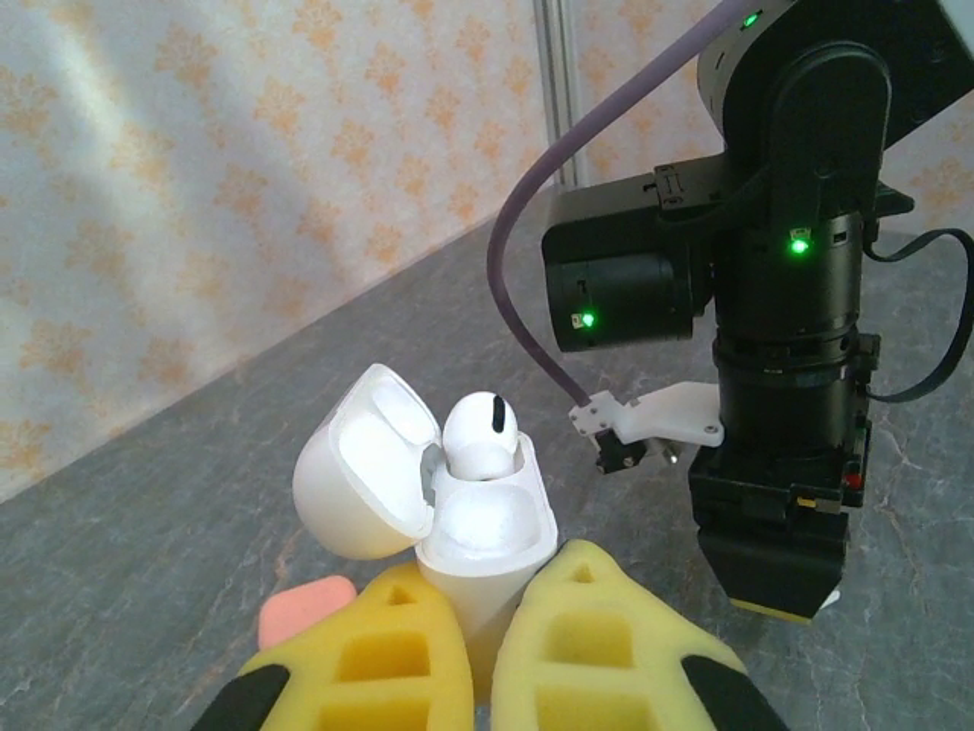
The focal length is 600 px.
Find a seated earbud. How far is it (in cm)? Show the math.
Location: (481, 425)
Edge pixels: (443, 437), (518, 437)
Span in pixels = 518 - 443 = 75 px
Physical span ~ 1.5 cm
Depth = focal length * physical span / span in pixels = 600 * 1.5 / 75 = 12.0 cm
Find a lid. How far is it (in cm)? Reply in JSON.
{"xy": [359, 503], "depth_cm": 7.8}
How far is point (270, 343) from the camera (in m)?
0.673
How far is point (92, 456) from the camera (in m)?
0.554
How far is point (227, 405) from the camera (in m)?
0.583
